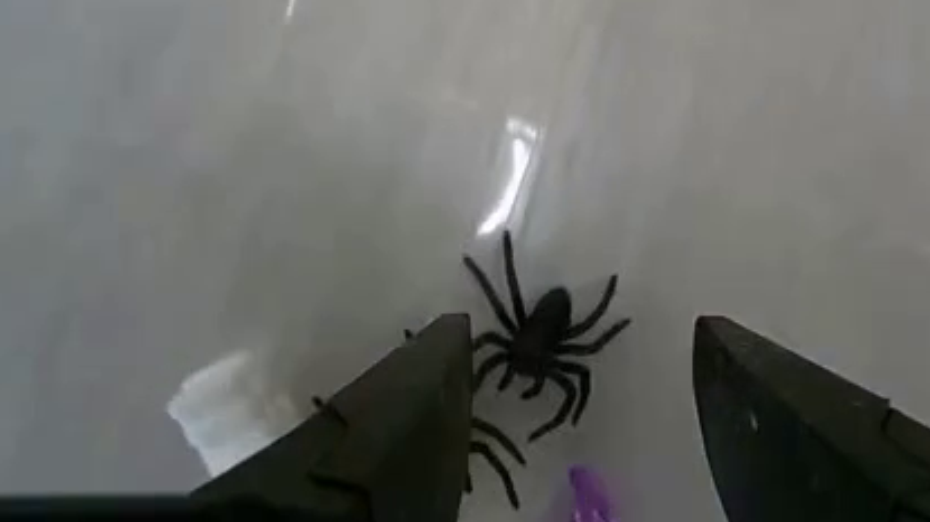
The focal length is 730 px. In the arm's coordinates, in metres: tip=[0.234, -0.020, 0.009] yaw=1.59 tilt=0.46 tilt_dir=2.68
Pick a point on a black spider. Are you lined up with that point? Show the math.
Black spider: pixel (541, 346)
Where the gripper would land: (553, 334)
Error right in the picture ≈ -0.002 m
Error up in the picture ≈ -0.002 m
Picture right, in the arm's axes = (cos(yaw), sin(yaw)) = (cos(1.59), sin(1.59)) = (-0.019, 1.000)
Picture up, in the arm's axes = (-sin(yaw), cos(yaw)) = (-1.000, -0.019)
Move = error right × picture right + error up × picture up = -0.002 × (-0.019, 1.000) + (-0.002) × (-1.000, -0.019) = (0.002, -0.002) m
Goal = tip + move = (0.234, -0.020) + (0.002, -0.002) = (0.236, -0.022) m
Length of the move = √(0.002² + (-0.002)²) = 0.003 m
Lined up (within 0.02 m)? 0.003 < 0.02, so yes
